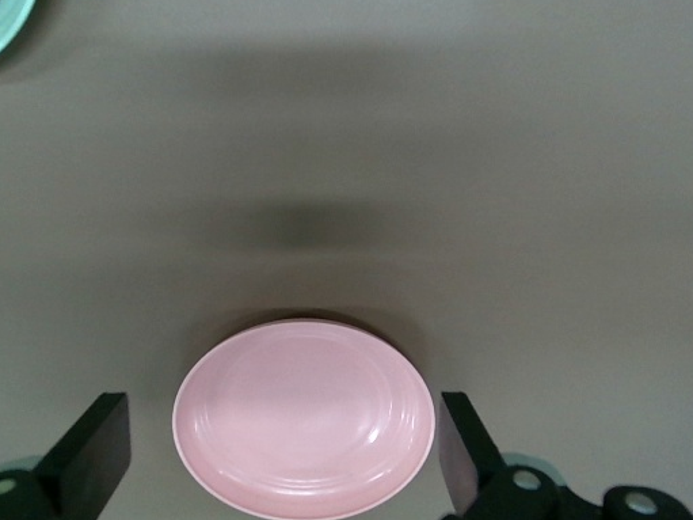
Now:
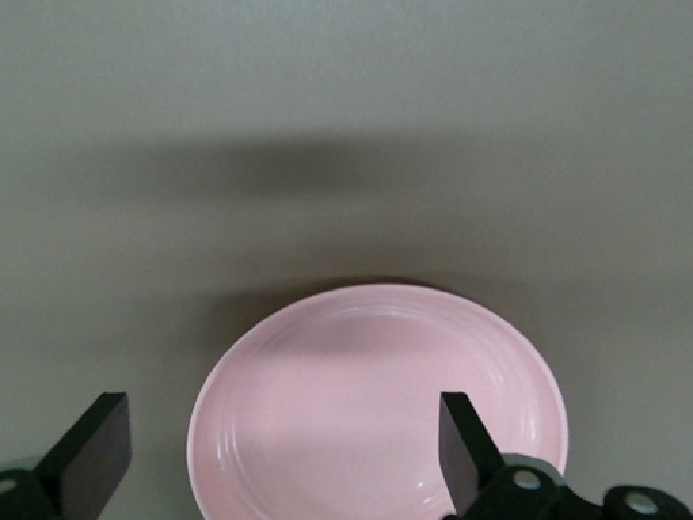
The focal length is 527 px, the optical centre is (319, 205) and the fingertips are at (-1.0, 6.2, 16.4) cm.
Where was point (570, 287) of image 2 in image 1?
[448, 324]
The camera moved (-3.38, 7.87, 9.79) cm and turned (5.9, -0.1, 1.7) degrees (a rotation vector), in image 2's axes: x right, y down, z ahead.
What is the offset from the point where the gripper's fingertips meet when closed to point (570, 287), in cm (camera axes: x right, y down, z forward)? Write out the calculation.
Same point in image 1: (448, 324)
Lens distortion: small
Corrected for the turn = (448, 324) rotated by (-5.9, 0.1, -1.7) degrees = (457, 379)
Shift in x = 457 − 570 = -113 px
Pixels from centre = 457 − 319 = 138 px
Depth = (focal length × move right − pixels from centre × move ahead) / shift = (527 × (-3.38) − 138 × 9.79) / (-113) = (-1781.26 − 1351.02) / (-113) = -3132.28 / (-113) = 27.7 cm
Right of the camera = (x − centre x) × depth / focal length = (570 − 319) × 27.7 / 527 = 13.2 cm
Down from the camera = (y − centre y) × depth / focal length = (287 − 205) × 27.7 / 527 = 4.3 cm
From the fingertips = (right, down, depth) − fingertips = (13.2, 4.3, 27.7) − (-1.0, 6.2, 16.4) = (14.2, -1.9, 11.3) cm
Would closing now pinch that exact spot? no
